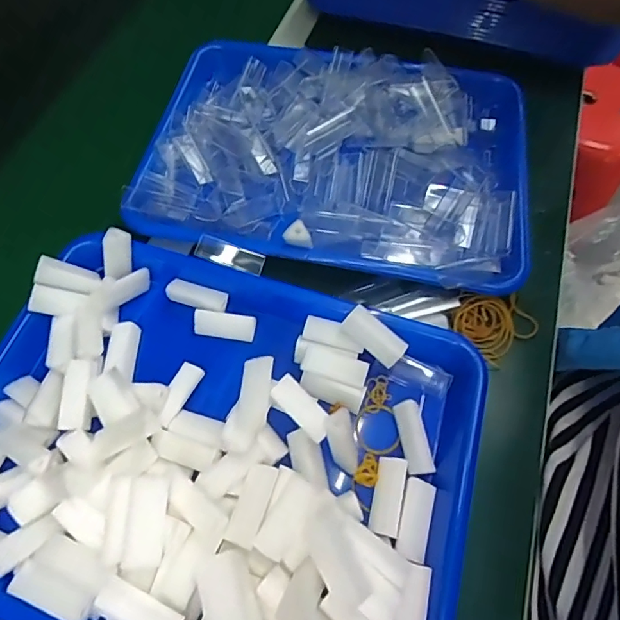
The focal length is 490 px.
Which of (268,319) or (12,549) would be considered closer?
(12,549)

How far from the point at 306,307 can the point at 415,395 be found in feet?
0.33

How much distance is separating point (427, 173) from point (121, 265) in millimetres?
264

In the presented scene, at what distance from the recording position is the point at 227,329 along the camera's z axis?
37.0cm

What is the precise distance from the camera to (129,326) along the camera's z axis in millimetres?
360

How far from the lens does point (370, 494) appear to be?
32.8cm

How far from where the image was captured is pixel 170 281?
1.250 ft

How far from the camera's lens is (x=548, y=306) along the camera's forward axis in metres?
0.42

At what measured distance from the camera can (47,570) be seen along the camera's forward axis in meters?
0.28

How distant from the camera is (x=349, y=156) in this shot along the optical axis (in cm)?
43.5

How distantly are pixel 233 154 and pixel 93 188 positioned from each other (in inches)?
50.73

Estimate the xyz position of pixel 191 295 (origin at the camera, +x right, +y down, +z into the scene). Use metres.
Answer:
(-0.092, -0.012, 0.369)

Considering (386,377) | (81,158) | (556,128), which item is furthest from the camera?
(81,158)

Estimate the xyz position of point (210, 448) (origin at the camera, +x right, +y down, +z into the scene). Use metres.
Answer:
(-0.065, 0.089, 0.319)

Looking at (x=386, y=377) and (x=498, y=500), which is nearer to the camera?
(x=386, y=377)

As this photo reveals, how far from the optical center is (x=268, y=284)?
36.7 centimetres

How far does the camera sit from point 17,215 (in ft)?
4.87

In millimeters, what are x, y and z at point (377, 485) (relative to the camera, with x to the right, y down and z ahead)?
(42, 111, 322)

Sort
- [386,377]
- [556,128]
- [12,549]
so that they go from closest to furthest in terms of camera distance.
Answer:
[12,549]
[386,377]
[556,128]

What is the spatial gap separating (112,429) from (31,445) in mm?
52

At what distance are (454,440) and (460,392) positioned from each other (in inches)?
1.30

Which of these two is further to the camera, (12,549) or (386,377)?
(386,377)

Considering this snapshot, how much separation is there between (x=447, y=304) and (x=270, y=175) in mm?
184
